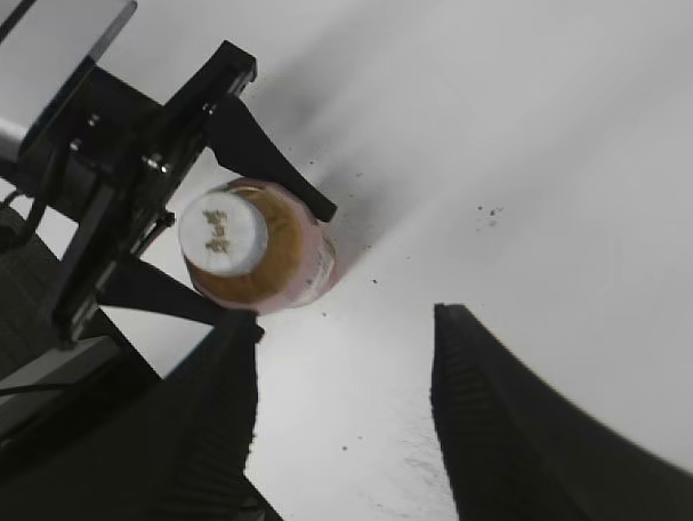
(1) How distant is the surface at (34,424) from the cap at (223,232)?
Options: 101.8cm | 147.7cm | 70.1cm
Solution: 70.1cm
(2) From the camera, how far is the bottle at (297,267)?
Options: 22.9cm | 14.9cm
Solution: 22.9cm
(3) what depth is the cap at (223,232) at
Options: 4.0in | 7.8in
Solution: 7.8in
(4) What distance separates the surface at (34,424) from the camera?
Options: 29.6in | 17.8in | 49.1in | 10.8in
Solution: 29.6in
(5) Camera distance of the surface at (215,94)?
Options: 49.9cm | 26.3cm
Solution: 26.3cm
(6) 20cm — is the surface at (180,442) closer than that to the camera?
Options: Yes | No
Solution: Yes
